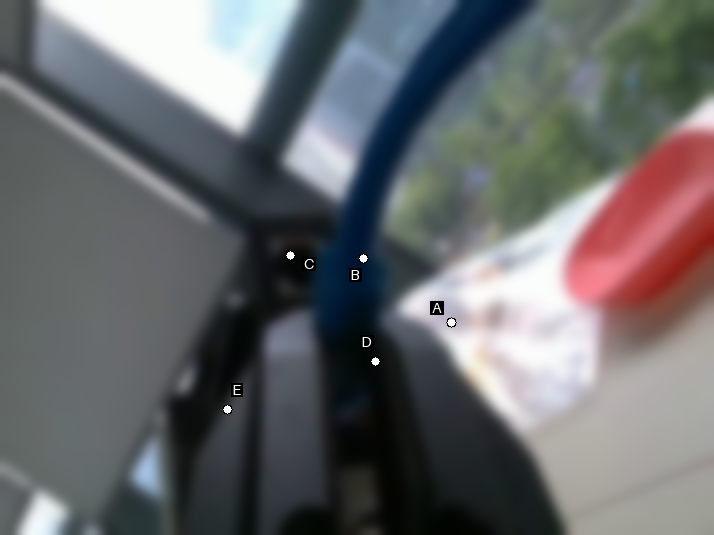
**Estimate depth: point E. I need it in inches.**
~2.9 inches

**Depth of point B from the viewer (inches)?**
~3.1 inches

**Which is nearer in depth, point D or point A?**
point D

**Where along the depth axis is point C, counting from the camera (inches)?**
~6.1 inches

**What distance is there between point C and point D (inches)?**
~2.9 inches

